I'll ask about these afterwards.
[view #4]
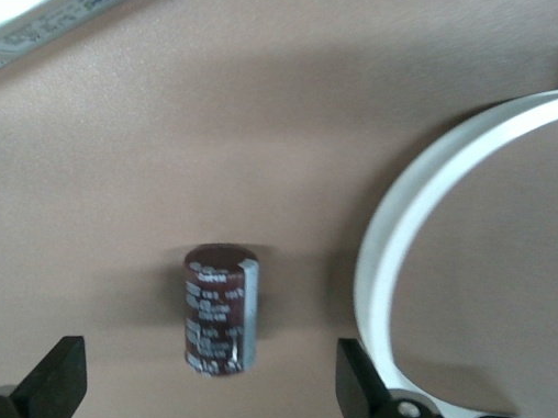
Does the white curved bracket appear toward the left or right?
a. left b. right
b
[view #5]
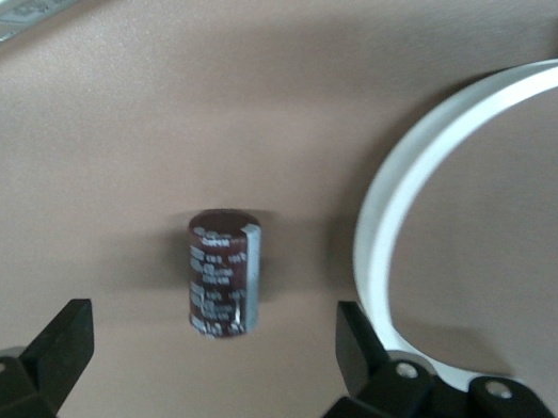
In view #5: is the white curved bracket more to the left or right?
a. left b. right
b
